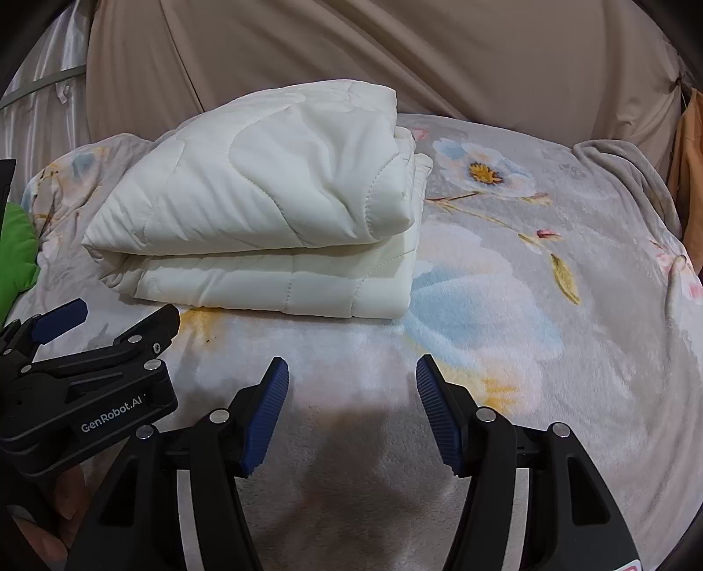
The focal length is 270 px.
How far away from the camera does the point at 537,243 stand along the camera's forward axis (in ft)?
0.735

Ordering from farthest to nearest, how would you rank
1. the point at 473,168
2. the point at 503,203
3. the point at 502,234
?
1. the point at 473,168
2. the point at 503,203
3. the point at 502,234

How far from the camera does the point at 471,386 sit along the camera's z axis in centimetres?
12.7

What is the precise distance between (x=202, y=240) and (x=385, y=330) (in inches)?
4.47

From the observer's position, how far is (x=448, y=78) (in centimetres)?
38.4

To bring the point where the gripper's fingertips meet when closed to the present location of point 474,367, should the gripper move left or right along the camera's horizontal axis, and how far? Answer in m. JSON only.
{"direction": "right", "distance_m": 0.067}

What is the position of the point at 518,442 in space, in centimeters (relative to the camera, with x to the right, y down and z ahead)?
(5.2, 4.6, 6.3)

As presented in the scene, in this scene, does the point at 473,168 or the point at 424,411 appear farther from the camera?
the point at 473,168

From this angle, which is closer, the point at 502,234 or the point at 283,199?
the point at 283,199

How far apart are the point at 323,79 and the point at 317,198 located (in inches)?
19.61

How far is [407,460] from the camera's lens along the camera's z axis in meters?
0.103

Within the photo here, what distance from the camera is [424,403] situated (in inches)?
4.16

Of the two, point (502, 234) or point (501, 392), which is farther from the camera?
point (502, 234)

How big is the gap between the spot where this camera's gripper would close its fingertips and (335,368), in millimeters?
14

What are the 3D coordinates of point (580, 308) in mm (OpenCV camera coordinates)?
(183, 11, 161)

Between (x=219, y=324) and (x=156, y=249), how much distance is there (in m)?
0.064

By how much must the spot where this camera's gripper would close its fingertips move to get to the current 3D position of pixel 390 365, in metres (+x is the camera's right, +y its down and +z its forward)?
(0.020, 0.001, 0.011)

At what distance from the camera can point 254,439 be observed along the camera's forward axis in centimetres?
7.1

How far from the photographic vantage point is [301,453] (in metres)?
0.107

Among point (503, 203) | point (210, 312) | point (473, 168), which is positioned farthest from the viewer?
point (473, 168)

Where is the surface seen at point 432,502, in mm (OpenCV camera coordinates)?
(34, 88, 87)

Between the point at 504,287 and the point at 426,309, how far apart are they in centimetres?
6.9

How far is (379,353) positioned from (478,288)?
0.091m

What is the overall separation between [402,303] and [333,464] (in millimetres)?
90

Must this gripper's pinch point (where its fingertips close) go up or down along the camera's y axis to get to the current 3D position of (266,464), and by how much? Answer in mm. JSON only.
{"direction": "down", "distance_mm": 41}

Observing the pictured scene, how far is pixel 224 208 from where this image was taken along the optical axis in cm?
11.4

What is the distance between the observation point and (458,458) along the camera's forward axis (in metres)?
0.063
